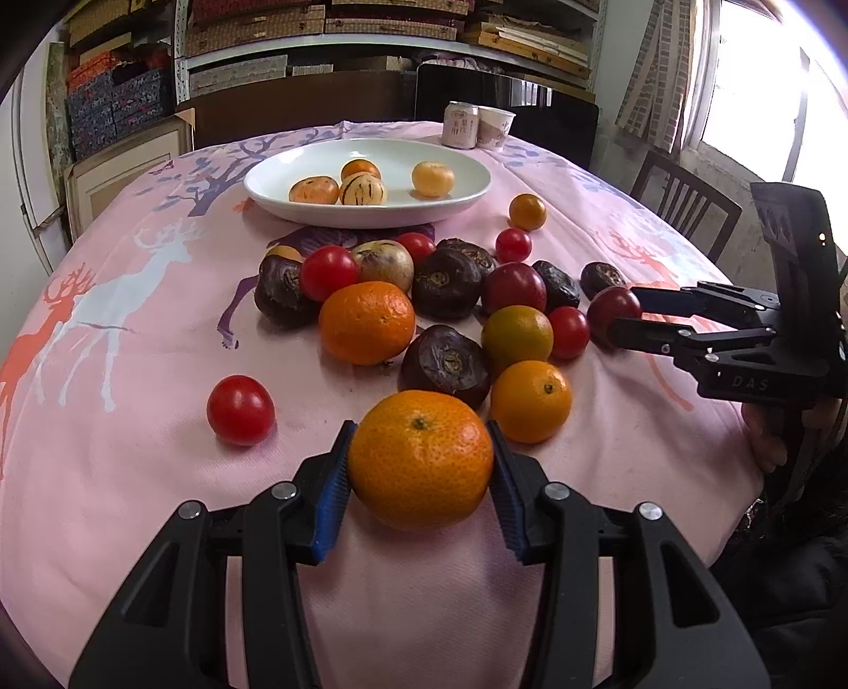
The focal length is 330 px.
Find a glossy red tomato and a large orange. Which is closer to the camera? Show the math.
Glossy red tomato: at (239, 407), depth ~ 11.3 cm
Large orange: at (419, 455), depth ~ 8.5 cm
Depths: 8.5 < 11.3
Closer: large orange
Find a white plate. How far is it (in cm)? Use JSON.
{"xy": [269, 183], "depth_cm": 28.7}
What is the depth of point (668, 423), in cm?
14.5
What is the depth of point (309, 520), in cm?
6.7
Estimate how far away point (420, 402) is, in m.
0.10
